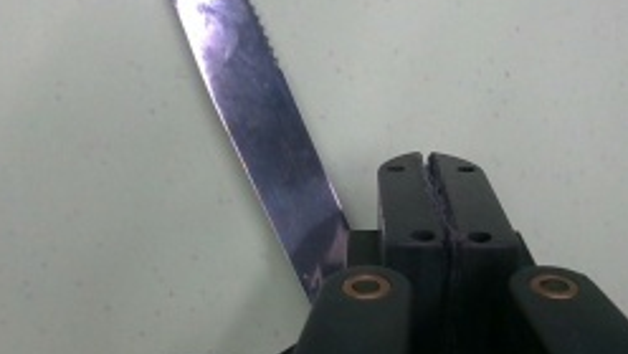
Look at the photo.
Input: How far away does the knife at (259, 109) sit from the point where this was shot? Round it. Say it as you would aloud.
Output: five inches
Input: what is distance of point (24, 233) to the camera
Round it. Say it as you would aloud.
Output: four inches
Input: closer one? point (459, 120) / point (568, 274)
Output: point (568, 274)
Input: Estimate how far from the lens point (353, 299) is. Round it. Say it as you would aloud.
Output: three inches
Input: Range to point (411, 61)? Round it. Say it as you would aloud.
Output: five inches
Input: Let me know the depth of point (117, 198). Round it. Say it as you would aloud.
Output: four inches
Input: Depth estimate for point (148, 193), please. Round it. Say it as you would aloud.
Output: four inches
